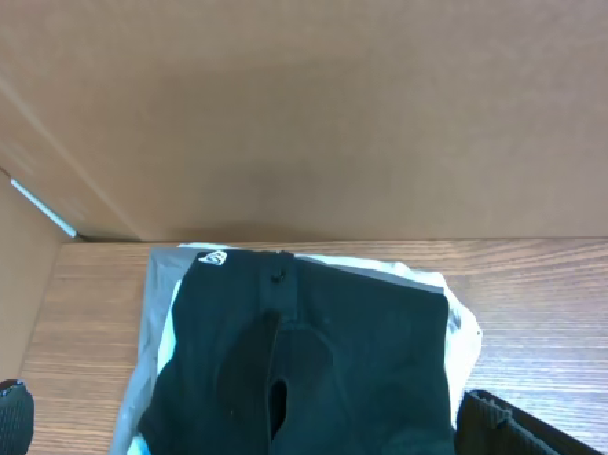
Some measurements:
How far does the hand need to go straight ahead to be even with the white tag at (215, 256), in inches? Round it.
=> ~11 inches.
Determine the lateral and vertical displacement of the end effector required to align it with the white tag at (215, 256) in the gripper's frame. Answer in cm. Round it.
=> 3 centimeters left / 10 centimeters down.
